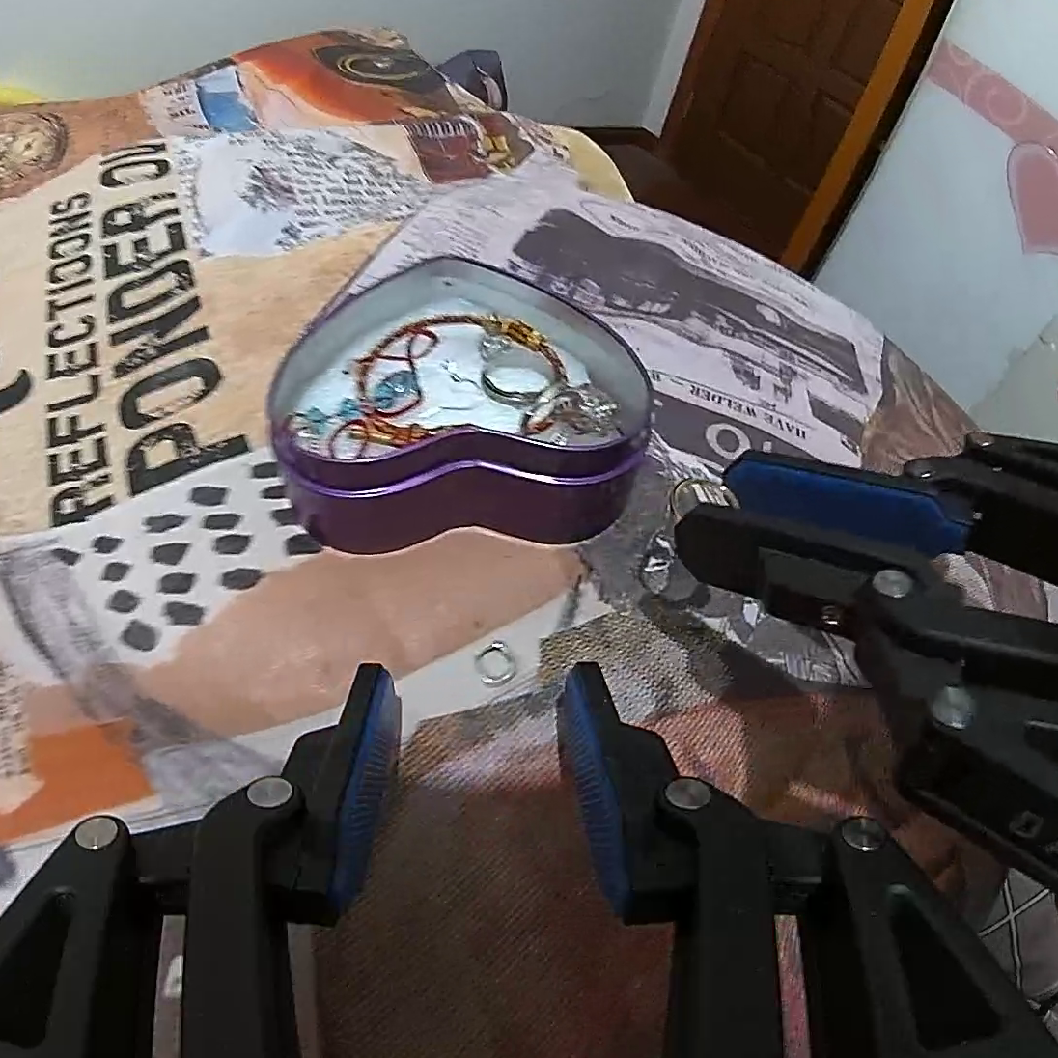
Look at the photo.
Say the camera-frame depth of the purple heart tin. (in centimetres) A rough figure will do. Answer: 14 cm
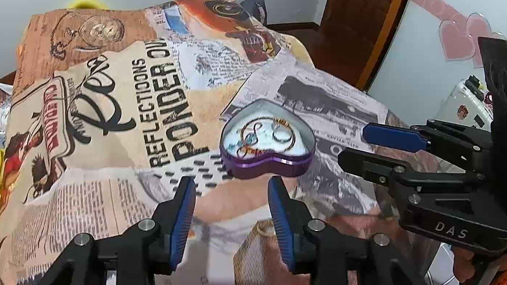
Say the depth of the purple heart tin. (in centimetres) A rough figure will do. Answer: 24 cm
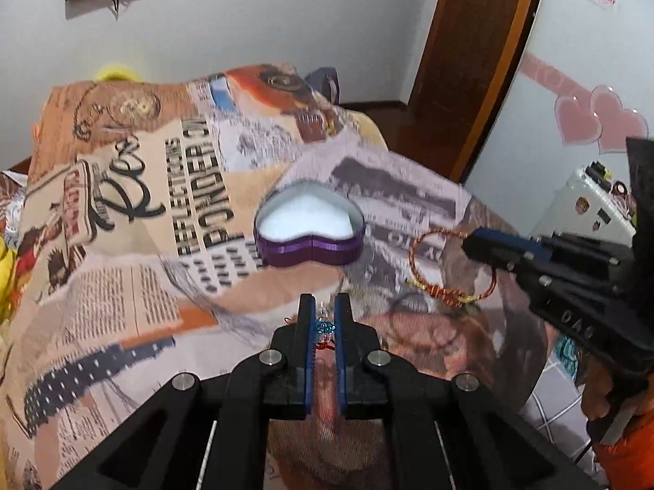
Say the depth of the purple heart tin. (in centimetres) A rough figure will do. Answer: 24 cm
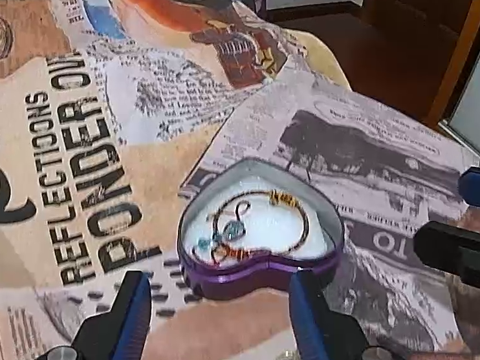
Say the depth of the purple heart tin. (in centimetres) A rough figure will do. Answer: 22 cm
